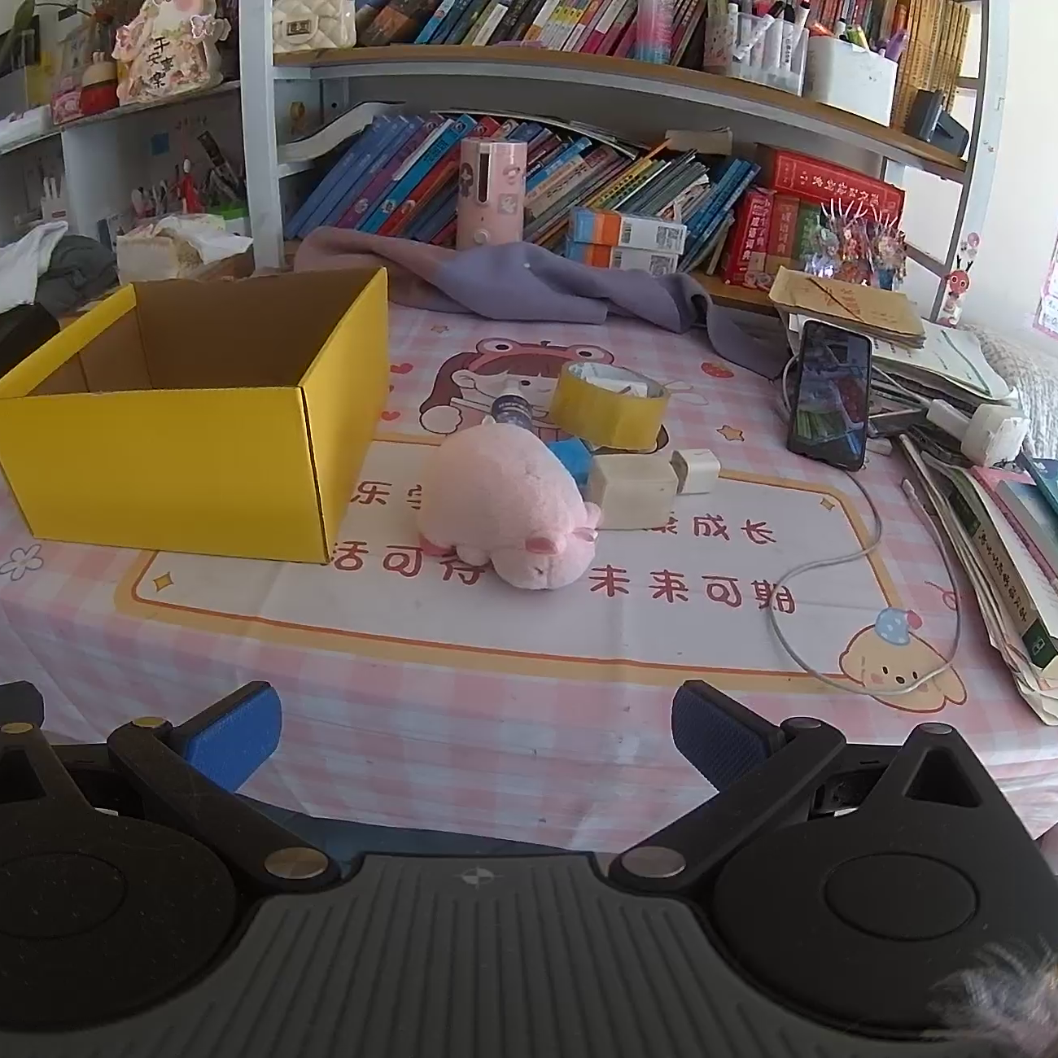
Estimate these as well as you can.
[request] Measured horizontally, which is nearer the left border of the photo: the pink plush pig or the phone?
[reply] the pink plush pig
[request] Someone behind the camera has a finger on the white charger cube at (636,490). Should I tell them to slide it left or right to reach the phone?
[reply] right
